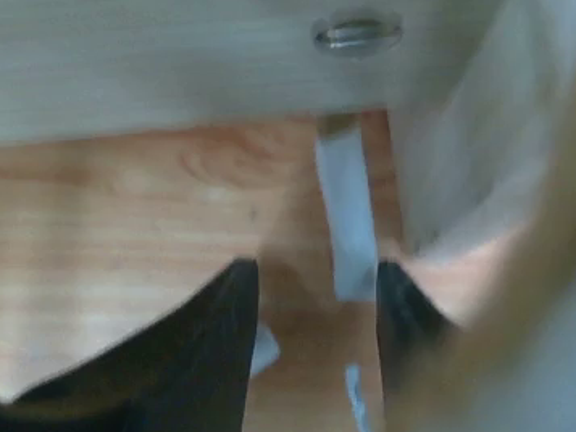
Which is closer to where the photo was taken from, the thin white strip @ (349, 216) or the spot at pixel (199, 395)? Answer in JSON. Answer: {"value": "spot at pixel (199, 395)"}
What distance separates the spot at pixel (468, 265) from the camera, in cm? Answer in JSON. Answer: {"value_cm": 15.7}
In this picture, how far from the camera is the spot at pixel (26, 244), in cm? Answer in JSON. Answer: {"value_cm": 16.7}
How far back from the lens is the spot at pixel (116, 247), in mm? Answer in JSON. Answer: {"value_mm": 165}
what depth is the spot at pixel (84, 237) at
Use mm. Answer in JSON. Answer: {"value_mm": 166}
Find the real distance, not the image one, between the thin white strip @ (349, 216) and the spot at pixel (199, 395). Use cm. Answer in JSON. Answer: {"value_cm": 7.9}
